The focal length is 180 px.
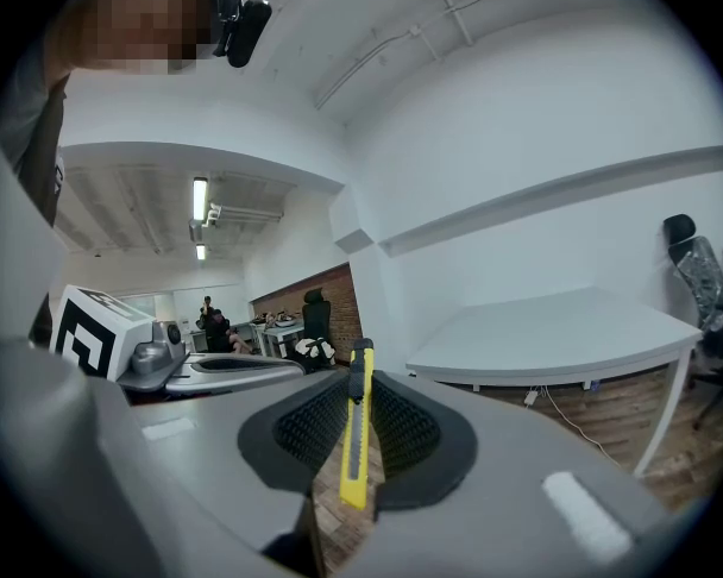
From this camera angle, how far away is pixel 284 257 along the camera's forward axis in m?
3.195

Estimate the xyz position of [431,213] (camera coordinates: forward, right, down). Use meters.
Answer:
(1.273, 0.539, -0.586)

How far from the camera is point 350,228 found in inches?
64.61

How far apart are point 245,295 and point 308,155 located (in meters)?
5.717

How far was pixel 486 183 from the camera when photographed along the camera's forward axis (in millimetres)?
958

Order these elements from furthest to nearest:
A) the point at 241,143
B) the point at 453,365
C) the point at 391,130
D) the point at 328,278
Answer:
the point at 328,278 > the point at 391,130 > the point at 241,143 > the point at 453,365

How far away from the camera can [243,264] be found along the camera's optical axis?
564.9 centimetres

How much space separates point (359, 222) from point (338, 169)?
0.636 meters

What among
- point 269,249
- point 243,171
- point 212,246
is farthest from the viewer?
point 212,246

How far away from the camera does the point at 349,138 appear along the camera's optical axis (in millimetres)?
1739

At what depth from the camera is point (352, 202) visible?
1.590 metres

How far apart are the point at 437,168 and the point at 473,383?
1.446 meters

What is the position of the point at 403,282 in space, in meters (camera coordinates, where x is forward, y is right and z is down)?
(1.687, 0.404, -0.062)

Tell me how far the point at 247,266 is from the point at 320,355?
4.878m

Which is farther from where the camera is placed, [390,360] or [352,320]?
[352,320]

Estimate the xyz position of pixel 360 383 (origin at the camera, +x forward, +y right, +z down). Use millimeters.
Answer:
(104, -1, 58)

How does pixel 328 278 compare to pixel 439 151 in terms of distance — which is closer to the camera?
pixel 439 151

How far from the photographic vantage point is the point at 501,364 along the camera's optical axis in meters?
0.433

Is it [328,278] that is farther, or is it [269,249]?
[269,249]

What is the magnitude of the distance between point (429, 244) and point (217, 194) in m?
3.484

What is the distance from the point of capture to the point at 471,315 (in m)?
1.032

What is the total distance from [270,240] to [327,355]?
3.019 metres

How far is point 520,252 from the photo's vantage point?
99.0 centimetres
